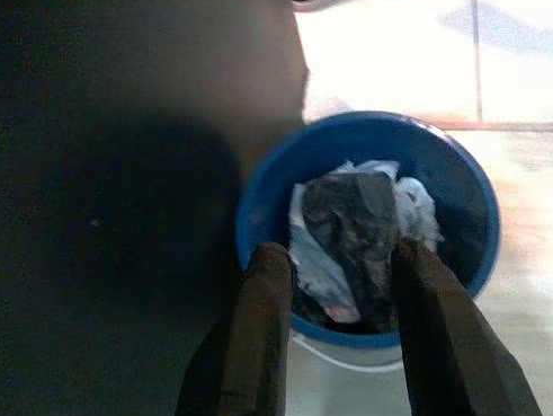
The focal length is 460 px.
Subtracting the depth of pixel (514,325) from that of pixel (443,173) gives -9 centimeters.
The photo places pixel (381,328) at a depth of 55 centimeters.
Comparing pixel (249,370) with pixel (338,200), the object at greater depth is pixel (338,200).
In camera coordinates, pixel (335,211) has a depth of 58 centimeters.
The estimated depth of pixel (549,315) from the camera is 65 centimeters.
